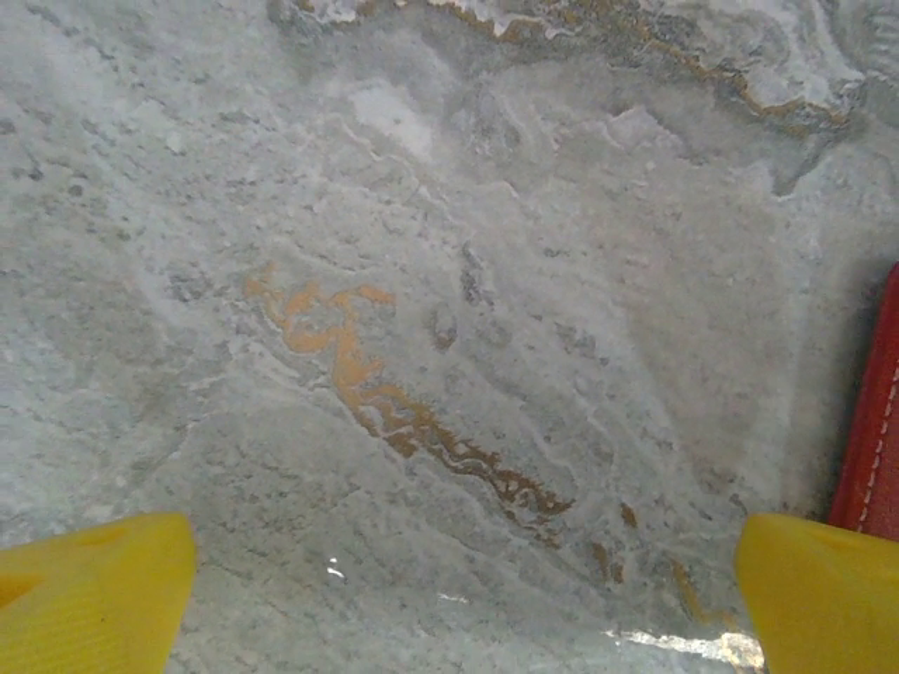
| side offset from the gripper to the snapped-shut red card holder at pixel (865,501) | Right: 0.067 m |
